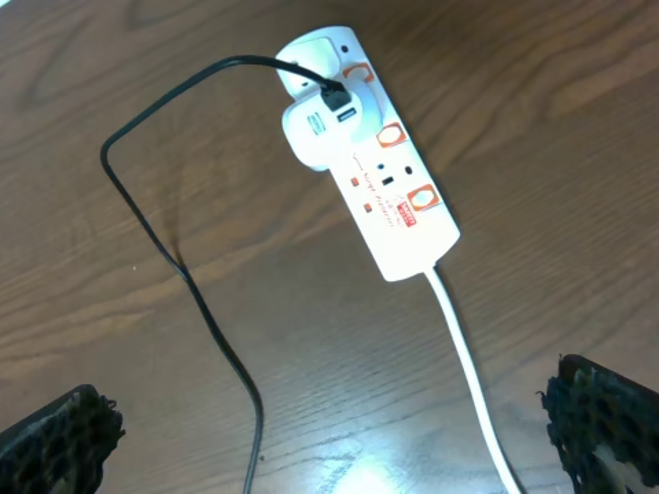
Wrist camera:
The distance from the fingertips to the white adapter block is 246 mm.
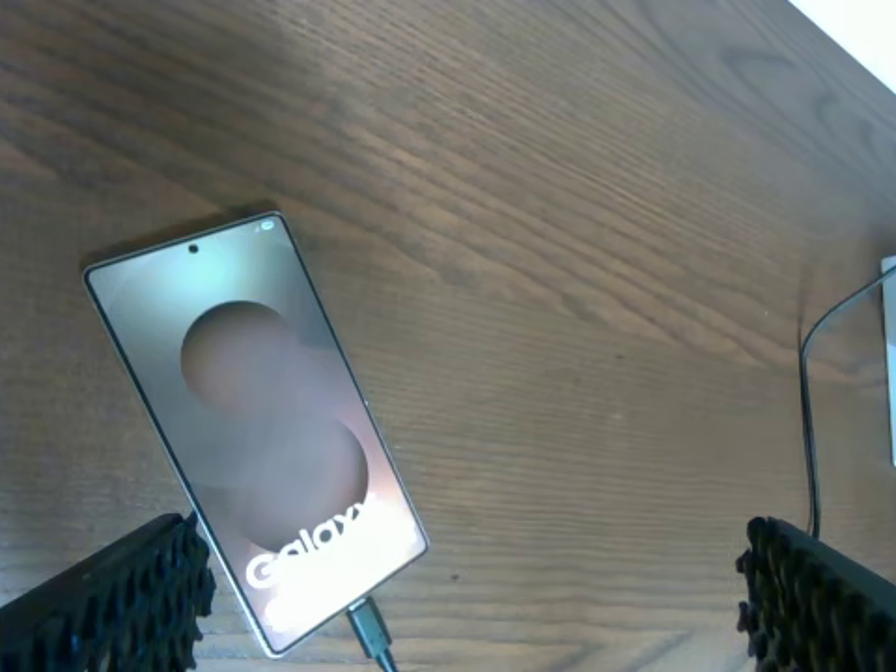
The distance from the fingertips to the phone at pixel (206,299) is 183 mm.
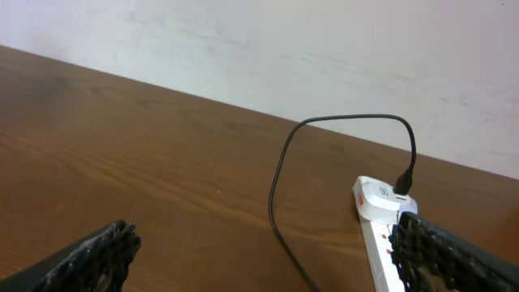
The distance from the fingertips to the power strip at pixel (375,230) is 281 mm.
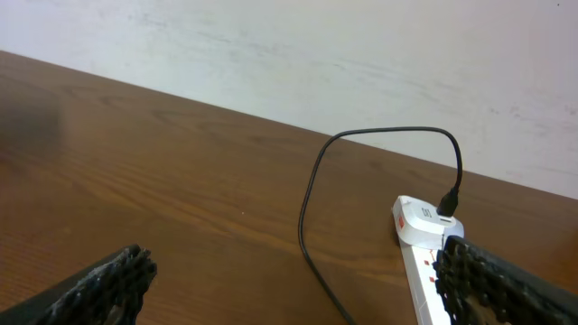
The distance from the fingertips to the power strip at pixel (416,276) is 268 mm.
